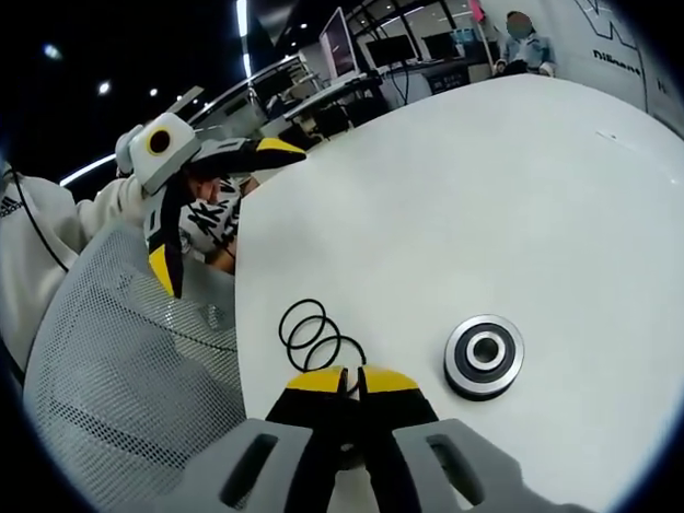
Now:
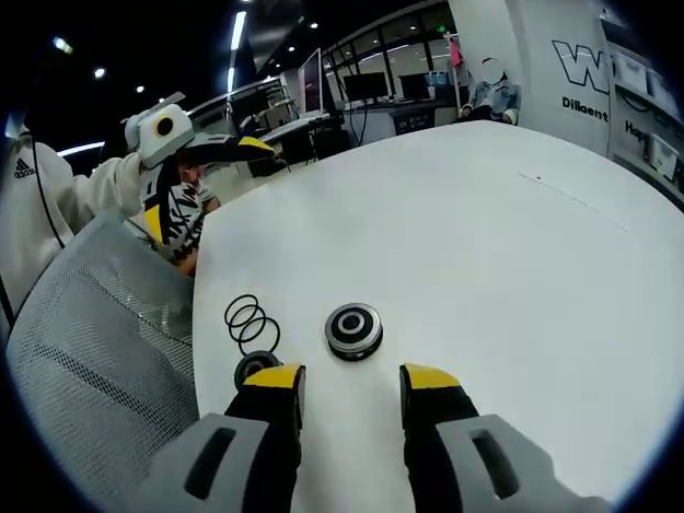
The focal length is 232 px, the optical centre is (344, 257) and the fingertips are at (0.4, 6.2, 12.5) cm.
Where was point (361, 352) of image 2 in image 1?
[494, 392]
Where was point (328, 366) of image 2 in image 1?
[442, 404]
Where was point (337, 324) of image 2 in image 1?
[465, 351]
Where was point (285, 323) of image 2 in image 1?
[370, 344]
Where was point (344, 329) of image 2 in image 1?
[476, 362]
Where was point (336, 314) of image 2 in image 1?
[461, 335]
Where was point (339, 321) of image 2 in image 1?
[469, 346]
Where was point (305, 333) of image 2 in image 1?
[404, 357]
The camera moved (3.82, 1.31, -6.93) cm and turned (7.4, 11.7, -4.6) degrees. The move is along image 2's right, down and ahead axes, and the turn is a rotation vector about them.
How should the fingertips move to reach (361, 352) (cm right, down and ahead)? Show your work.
Same point in image 1: (494, 392)
Lens distortion: too large to triangulate
Depth by eye ≈ 15.1 cm
Right of the camera ≈ 1.1 cm
Down from the camera ≈ 6.6 cm
From the fingertips = (right, down, depth) - fingertips = (1.1, 6.6, 15.1) - (0.4, 6.2, 12.5) = (0.7, 0.4, 2.6) cm
If I closed now, would that point be between the fingertips? no
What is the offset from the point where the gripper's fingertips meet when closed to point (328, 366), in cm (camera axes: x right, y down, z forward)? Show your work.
Same point in image 1: (442, 404)
Lens distortion: too large to triangulate
Depth by eye ≈ 15.9 cm
Right of the camera ≈ -1.2 cm
Down from the camera ≈ 8.1 cm
From the fingertips = (right, down, depth) - fingertips = (-1.2, 8.1, 15.9) - (0.4, 6.2, 12.5) = (-1.6, 1.9, 3.4) cm
If I closed now, would that point be between the fingertips? no
